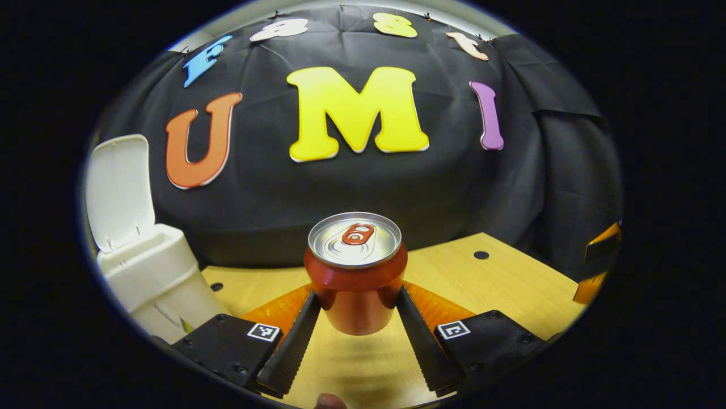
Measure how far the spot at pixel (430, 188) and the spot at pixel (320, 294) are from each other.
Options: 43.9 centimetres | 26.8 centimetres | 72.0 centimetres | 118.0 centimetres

43.9 centimetres

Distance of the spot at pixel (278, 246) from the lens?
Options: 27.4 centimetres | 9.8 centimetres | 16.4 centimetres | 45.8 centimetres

45.8 centimetres

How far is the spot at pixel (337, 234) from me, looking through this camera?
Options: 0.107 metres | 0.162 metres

0.107 metres

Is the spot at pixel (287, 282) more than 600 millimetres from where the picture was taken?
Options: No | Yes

No

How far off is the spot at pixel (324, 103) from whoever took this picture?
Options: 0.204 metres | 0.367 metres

0.367 metres

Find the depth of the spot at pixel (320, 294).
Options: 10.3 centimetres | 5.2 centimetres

10.3 centimetres

